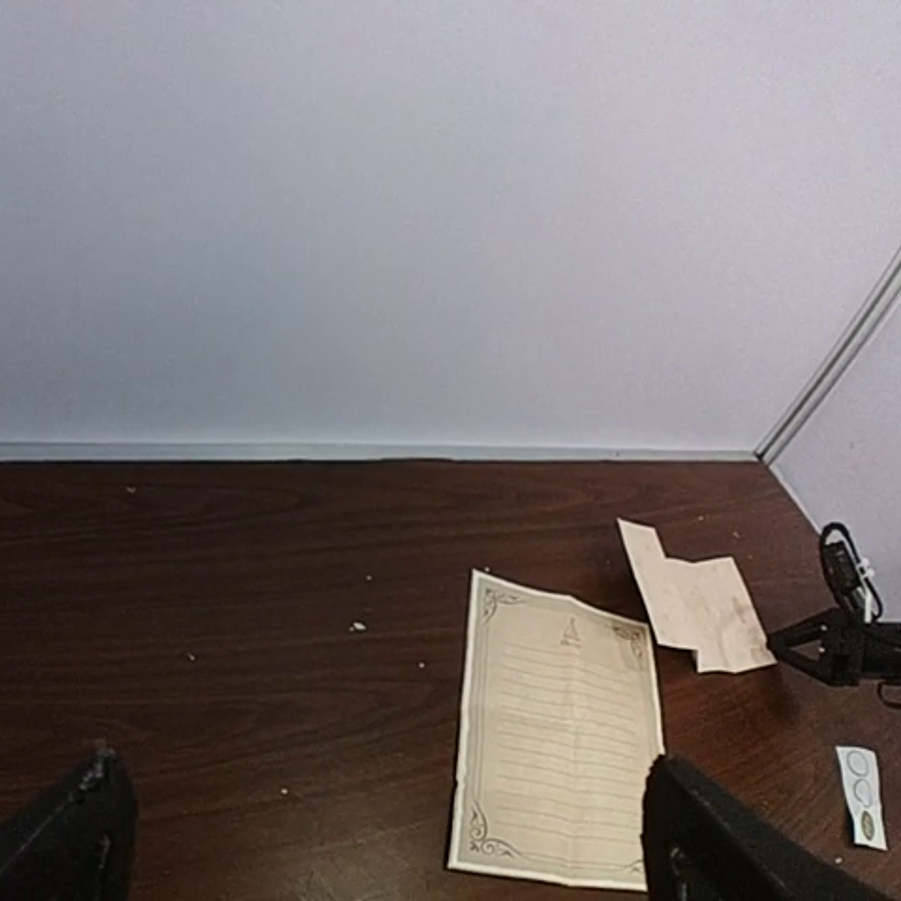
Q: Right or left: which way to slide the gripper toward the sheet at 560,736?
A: right
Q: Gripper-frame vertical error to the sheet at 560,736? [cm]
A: down 27.7 cm
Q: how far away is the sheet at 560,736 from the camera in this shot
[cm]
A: 43.8 cm
